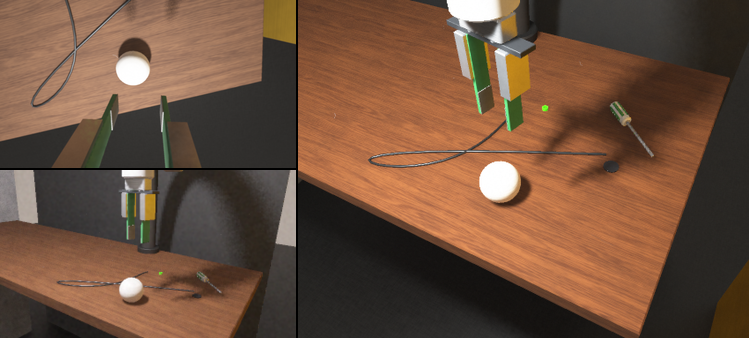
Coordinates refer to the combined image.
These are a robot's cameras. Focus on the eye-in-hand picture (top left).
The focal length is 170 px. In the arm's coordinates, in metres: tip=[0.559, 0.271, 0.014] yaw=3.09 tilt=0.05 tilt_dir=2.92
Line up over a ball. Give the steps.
Ball: at (132, 68)
Where the gripper would land: (140, 71)
Offset right in the image ≈ -0.012 m
Offset up in the image ≈ 0.005 m
Image right, in the arm's axes = (cos(yaw), sin(yaw)) = (cos(3.09), sin(3.09)) = (-0.999, 0.052)
Image up, in the arm's axes = (-sin(yaw), cos(yaw)) = (-0.052, -0.999)
Move = offset right * image right + offset up * image up = -0.012 * (-0.999, 0.052) + 0.005 * (-0.052, -0.999) = (0.012, -0.006) m
Target = tip + move = (0.559, 0.271) + (0.012, -0.006) = (0.571, 0.265) m
Length of the move = sqrt(0.012^2 + (-0.006)^2) = 0.013 m
Already lined up (within 0.02 m)? 0.013 < 0.02, so yes
